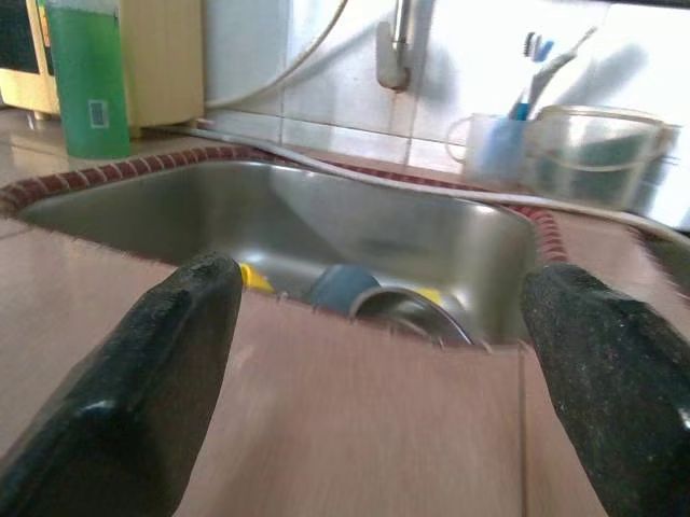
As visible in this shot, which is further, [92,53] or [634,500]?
[92,53]

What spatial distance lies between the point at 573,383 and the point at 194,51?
25.33 inches

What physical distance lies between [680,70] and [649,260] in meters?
0.265

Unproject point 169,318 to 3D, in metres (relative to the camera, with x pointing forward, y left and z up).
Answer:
(0.068, 0.027, -0.010)

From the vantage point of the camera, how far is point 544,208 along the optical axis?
0.455 m

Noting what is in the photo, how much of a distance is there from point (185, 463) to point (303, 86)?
597 mm

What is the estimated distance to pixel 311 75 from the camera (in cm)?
59.6

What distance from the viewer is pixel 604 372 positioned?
0.231ft

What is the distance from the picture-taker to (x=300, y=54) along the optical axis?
0.575 m

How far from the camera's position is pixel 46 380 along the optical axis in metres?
0.154

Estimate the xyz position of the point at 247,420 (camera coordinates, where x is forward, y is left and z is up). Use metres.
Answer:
(0.145, 0.032, -0.057)

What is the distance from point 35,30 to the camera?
0.503m

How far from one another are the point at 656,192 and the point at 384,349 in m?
0.401

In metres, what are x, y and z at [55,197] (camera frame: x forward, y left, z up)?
(0.362, 0.241, 0.045)

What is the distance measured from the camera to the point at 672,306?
0.265 m

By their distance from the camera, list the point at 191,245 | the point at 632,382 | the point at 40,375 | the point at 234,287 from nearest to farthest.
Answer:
the point at 632,382, the point at 234,287, the point at 40,375, the point at 191,245

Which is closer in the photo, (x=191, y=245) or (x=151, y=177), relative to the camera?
(x=151, y=177)

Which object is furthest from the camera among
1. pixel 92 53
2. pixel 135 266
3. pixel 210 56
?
pixel 210 56

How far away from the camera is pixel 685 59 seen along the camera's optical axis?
46.2 cm

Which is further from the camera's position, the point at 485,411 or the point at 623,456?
the point at 485,411

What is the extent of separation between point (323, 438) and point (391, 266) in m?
0.417

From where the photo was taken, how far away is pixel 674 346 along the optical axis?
6.3 cm

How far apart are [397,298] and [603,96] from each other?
340mm
